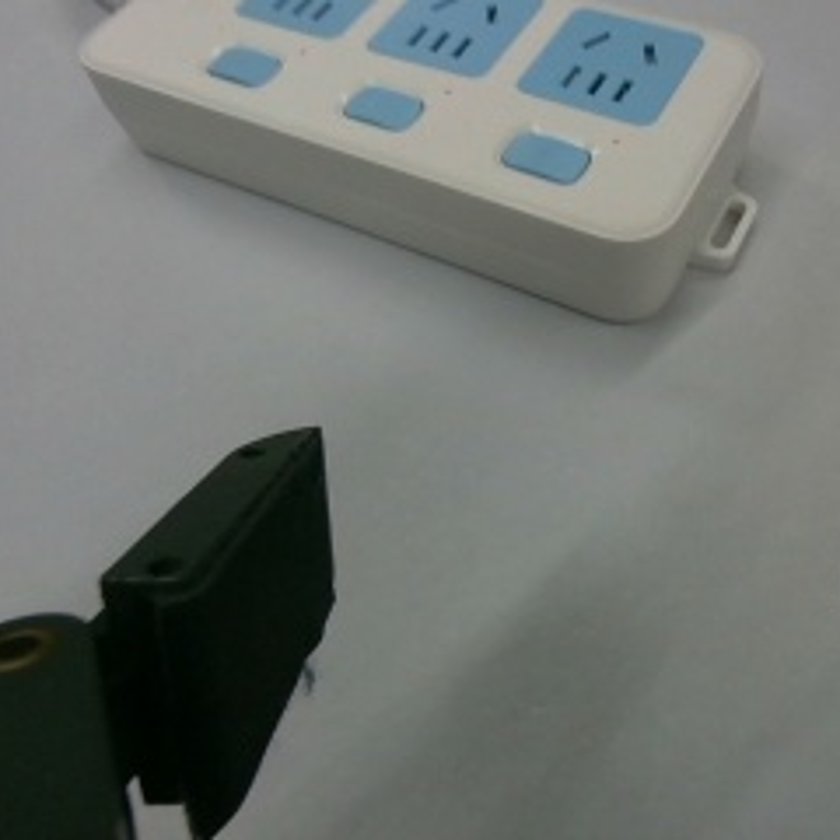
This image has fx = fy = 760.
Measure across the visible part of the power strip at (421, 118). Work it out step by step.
True size ≈ 17.5 cm
Endpoints: (85, 39), (743, 194)
Apparent size = √((743 − 85)² + (194 − 39)²) = 676 px
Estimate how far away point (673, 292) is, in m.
0.178
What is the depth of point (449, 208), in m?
0.168
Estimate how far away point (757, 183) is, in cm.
19.4
